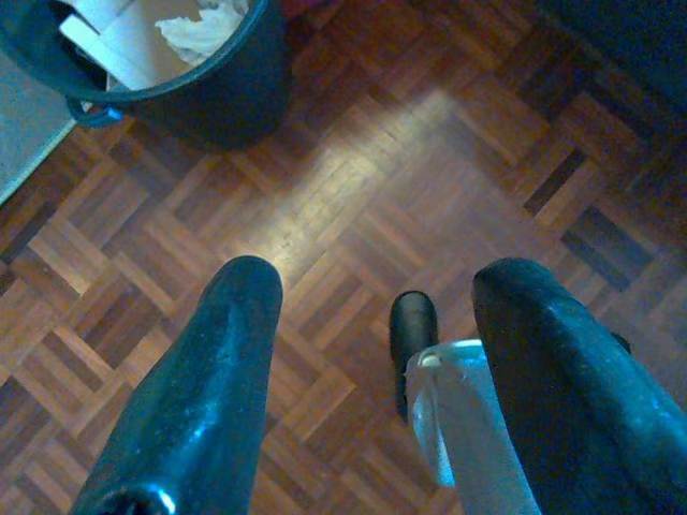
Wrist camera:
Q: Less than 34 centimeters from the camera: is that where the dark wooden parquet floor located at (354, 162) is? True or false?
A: false
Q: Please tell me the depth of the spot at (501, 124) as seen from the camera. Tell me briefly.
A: From where the picture was taken, the spot at (501, 124) is about 65.3 centimeters away.
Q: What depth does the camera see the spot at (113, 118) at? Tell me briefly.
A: Seen from the camera, the spot at (113, 118) lies at a depth of 45.3 centimeters.
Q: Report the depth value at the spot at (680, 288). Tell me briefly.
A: From the viewpoint of this photo, the spot at (680, 288) is 63.7 centimeters away.
